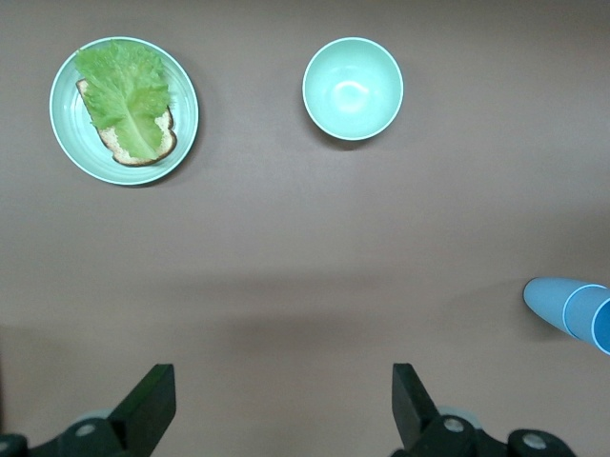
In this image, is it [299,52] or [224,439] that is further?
[224,439]

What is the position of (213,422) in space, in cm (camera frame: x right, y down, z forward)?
(-14.7, 29.8, 57.5)

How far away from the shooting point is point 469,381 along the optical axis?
591 mm

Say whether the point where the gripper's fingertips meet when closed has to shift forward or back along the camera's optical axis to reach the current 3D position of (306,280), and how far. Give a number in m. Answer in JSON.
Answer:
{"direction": "forward", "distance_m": 0.396}

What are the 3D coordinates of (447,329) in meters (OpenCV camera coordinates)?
(0.220, 0.154, 0.581)

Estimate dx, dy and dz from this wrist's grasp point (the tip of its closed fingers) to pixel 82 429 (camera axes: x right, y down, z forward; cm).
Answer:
(-5.3, -0.7, -6.2)

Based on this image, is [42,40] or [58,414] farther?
[58,414]

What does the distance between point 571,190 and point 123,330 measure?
72.1cm

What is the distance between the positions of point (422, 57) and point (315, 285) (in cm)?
37.2

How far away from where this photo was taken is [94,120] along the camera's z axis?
499mm

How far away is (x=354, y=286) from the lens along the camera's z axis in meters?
0.565

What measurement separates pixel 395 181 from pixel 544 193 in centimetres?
23.8

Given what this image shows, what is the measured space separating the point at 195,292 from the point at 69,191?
0.763ft

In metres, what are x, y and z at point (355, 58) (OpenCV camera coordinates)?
(0.065, -0.239, 0.505)

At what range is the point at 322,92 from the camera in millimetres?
520

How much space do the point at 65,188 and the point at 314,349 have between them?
0.437 metres

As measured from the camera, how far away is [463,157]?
55.5 centimetres

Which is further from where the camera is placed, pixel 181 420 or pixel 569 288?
pixel 181 420

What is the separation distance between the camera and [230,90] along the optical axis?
1.732 ft

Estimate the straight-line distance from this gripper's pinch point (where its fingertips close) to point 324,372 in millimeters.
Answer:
443

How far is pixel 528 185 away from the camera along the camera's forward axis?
1.853ft

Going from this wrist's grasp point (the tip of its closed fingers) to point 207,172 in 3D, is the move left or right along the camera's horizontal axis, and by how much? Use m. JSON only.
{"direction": "left", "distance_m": 0.136}

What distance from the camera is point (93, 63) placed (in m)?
0.482

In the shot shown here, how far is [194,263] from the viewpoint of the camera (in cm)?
54.9

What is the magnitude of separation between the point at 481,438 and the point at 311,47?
53.8cm
